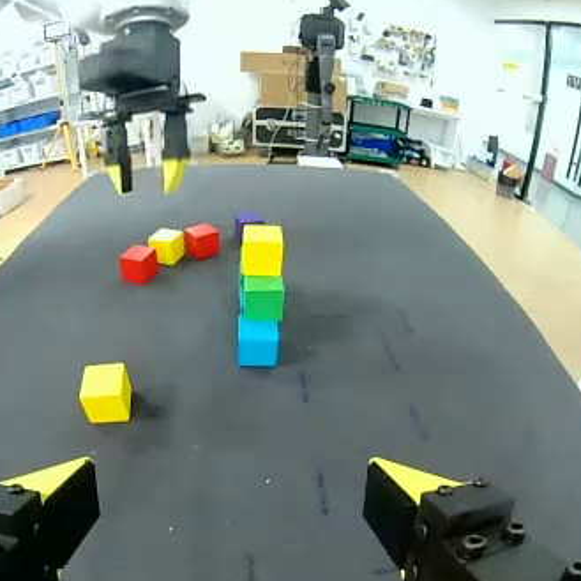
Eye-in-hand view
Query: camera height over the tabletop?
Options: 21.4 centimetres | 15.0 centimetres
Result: 21.4 centimetres
